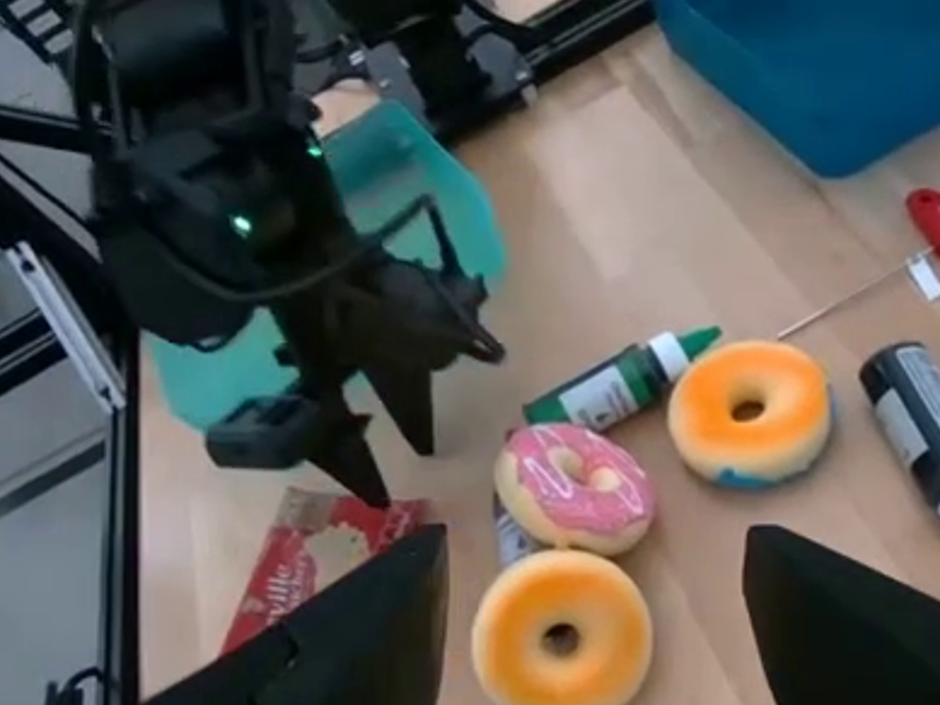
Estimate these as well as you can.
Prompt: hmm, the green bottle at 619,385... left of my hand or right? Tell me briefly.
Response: Hmm, right.

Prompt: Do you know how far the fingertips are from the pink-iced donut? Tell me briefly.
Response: Something like 0.272 meters.

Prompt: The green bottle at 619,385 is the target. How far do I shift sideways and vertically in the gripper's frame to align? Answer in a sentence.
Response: The gripper should go 0.036 meters to the right and 0.077 meters down.

